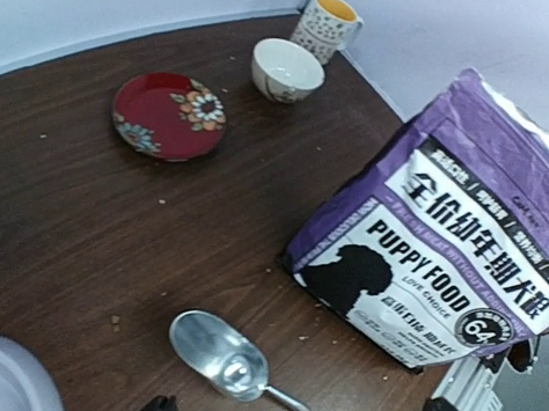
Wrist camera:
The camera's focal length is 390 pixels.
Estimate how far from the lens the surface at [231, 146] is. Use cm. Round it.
approx. 54 cm
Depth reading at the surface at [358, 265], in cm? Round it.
approx. 37 cm
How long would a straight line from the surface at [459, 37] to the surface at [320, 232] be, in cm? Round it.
approx. 53 cm
